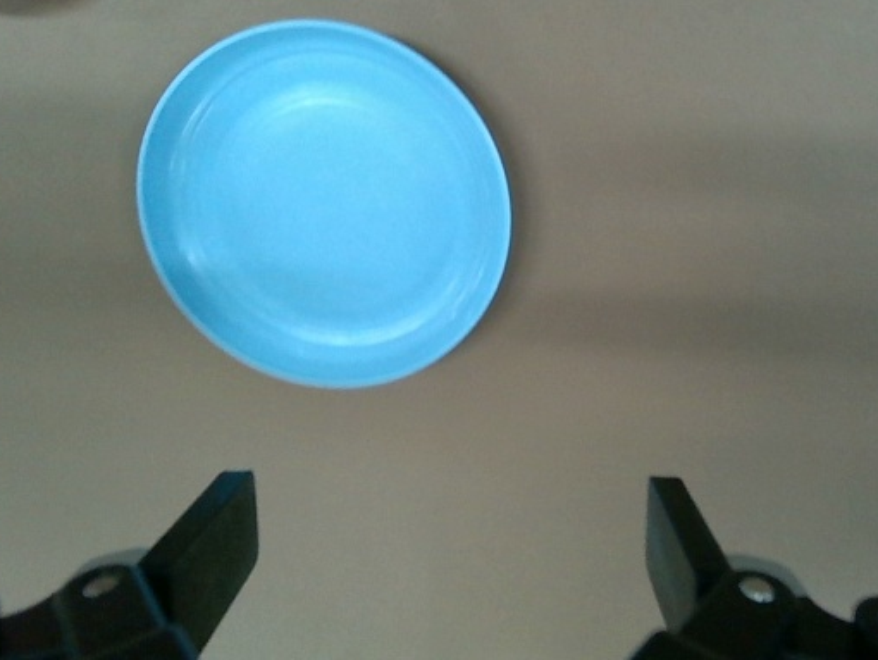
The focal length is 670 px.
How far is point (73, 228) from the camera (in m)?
0.387
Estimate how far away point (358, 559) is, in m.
0.450
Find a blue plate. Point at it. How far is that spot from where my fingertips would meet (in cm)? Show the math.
Where the fingertips would meet: at (458, 491), depth ≈ 16.4 cm
Blue plate: at (322, 190), depth ≈ 37.0 cm
Forward = object depth - fingertip depth = 37.0 - 16.4 = 20.6 cm
Right of the fingertips ≈ -8.9 cm
Down from the fingertips ≈ -9.2 cm
Total distance = sqrt(forward^2 + right^2 + down^2) = sqrt(20.6^2 + (-8.9)^2 + (-9.2)^2) = 24.3 cm
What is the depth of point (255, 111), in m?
0.356
